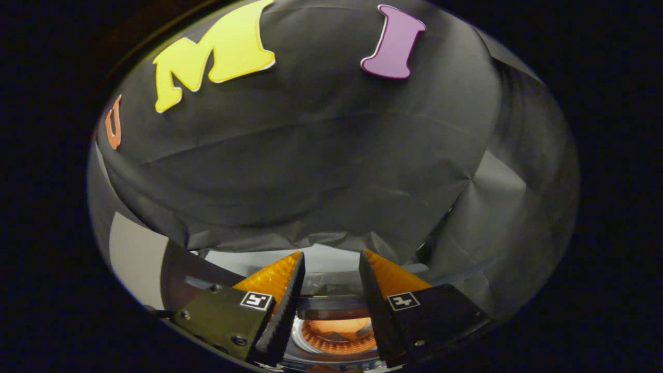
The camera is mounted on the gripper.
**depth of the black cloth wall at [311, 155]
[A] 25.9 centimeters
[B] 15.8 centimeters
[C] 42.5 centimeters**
[C]

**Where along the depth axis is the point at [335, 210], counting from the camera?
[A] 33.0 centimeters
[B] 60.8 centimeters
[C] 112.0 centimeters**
[B]

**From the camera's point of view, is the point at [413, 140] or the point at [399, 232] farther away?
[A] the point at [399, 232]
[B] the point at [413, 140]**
[A]

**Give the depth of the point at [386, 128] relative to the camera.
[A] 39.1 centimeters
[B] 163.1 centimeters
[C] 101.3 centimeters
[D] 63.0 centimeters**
[A]

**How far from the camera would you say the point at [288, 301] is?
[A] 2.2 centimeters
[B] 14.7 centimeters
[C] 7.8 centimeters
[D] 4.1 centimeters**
[C]

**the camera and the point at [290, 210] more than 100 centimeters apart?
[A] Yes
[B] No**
[B]

